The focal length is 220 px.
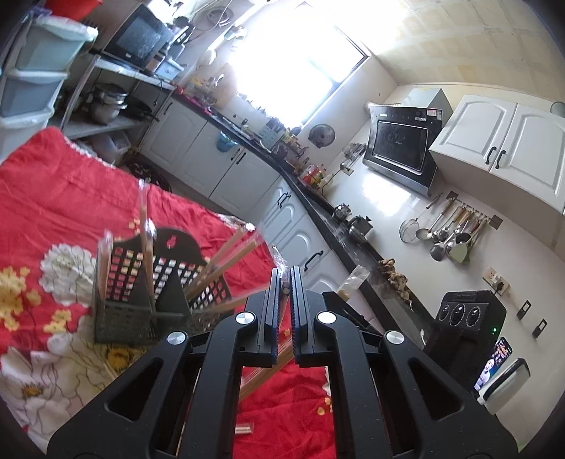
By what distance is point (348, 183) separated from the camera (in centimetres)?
207.6

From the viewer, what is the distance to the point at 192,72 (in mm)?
1669

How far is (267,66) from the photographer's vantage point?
1.996m

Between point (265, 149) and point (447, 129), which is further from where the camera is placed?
point (265, 149)

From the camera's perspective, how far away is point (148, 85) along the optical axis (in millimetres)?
1326

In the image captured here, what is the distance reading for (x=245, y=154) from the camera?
5.981 ft

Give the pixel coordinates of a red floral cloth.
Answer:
(51, 197)

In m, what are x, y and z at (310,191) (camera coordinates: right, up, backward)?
(0.205, 0.283, -1.597)

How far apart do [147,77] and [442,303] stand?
1.512 meters

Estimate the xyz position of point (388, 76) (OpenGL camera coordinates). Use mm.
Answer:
(1431, 2038, -2162)

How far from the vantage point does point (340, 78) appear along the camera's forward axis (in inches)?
86.38

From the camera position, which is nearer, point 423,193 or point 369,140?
point 423,193

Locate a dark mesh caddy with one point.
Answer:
(140, 318)

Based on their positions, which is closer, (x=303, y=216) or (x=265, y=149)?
(x=303, y=216)

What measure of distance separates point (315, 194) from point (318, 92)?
1.542 metres

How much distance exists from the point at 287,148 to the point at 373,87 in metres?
1.441

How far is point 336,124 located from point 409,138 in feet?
4.078

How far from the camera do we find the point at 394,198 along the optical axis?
1.498 metres

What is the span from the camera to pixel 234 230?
68.7 centimetres
